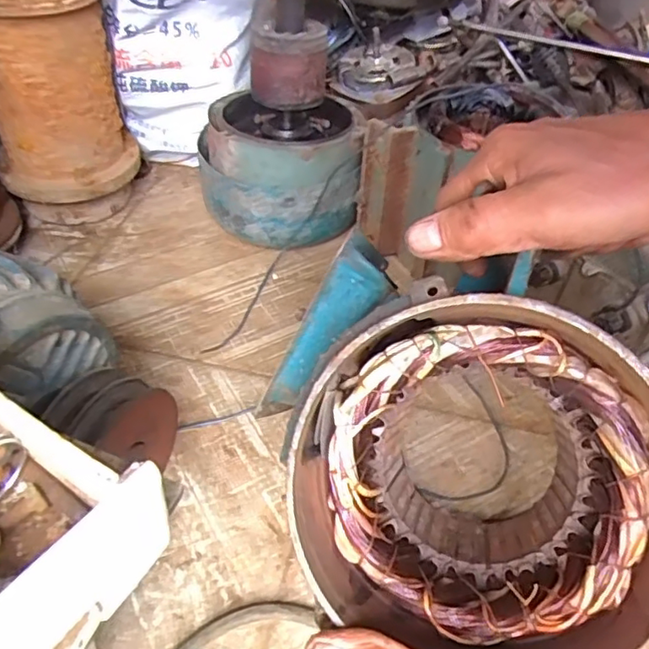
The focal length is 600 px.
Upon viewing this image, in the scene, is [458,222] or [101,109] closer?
[458,222]

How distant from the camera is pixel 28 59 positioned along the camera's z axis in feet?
1.878

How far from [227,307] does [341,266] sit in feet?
1.045

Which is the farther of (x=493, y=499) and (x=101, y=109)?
(x=101, y=109)

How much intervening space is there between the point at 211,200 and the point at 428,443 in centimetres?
36.3

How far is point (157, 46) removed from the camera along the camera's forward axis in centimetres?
67.4

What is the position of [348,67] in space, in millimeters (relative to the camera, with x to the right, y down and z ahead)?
(35, -374, 870)

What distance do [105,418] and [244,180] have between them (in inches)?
13.37

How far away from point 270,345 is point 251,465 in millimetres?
134

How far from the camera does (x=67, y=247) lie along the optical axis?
0.690 metres

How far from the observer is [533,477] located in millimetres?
489

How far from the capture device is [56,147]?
63.3cm

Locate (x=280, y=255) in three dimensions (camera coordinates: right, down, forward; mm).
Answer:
(-49, -77, 669)

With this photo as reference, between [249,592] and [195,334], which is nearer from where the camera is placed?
[249,592]

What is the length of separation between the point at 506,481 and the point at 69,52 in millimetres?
565

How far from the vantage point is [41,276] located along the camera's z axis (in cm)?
40.6

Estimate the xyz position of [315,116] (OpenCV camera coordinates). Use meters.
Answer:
(-0.010, -0.240, 0.691)

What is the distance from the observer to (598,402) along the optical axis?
0.262m

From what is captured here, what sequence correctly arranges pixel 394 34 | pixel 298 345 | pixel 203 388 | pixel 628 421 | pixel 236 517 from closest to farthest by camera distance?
pixel 628 421, pixel 298 345, pixel 236 517, pixel 203 388, pixel 394 34

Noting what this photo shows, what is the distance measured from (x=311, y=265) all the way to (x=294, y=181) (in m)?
0.101

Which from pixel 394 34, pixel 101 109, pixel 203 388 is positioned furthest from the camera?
pixel 394 34

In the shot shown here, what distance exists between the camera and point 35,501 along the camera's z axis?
0.206m

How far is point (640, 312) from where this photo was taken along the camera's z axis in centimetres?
45.4
